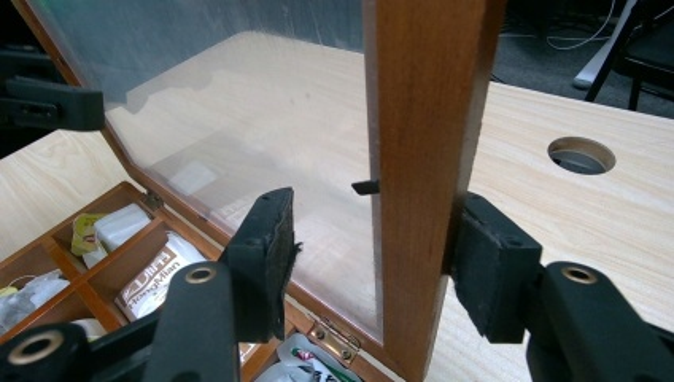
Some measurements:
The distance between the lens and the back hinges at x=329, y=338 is 16.6 cm.
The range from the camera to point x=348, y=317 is 15.5 cm.
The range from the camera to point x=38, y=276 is 23.3 cm.
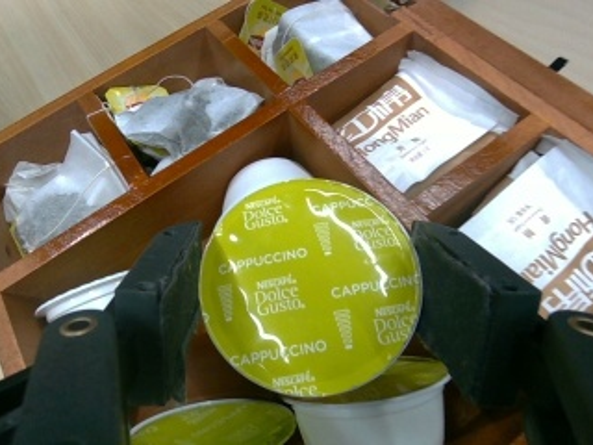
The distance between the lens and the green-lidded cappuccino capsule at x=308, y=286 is 8.9 cm.
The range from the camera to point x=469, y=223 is 13.7 cm.
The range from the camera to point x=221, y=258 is 9.2 cm.
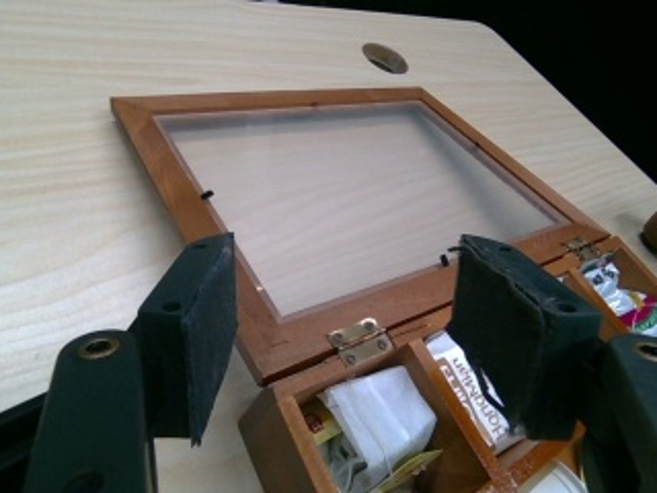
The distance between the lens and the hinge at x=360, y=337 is 17.6 cm.
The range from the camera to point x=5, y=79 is 24.9 cm.
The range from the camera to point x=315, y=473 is 13.9 cm.
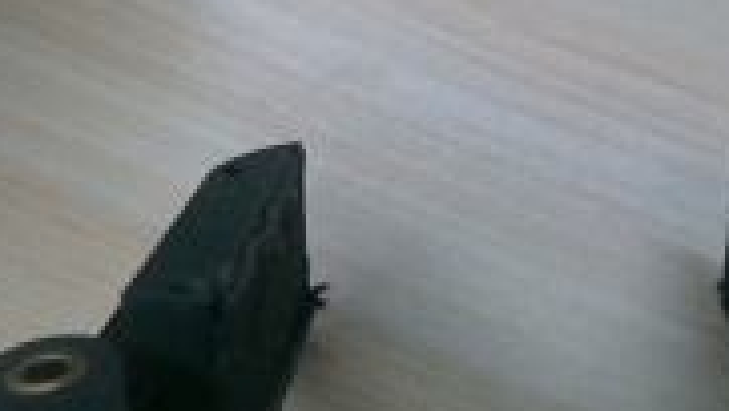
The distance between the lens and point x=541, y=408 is 10.2 cm.
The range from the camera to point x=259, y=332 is 7.7 cm.
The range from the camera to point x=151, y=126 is 12.8 cm.
